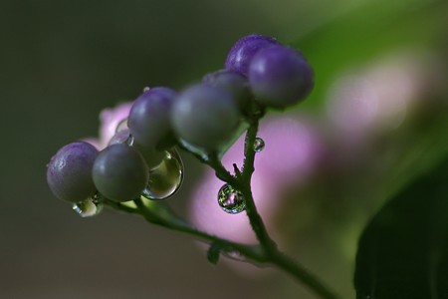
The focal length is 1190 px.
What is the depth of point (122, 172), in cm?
6.5
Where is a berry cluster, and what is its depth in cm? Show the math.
Pixel: (180, 125)
Edge pixels: (55, 194), (302, 57)
Size in pixels = √((302 - 55)² + (194 - 57)²) = 282 px
Actual size ≈ 1.5 cm
Depth = focal length × actual size / size in pixels = 1190 × 1.5 / 282 = 6.3 cm
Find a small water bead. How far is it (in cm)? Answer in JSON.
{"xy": [165, 176], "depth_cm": 7.0}
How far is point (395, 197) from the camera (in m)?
0.070
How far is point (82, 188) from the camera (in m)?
0.068
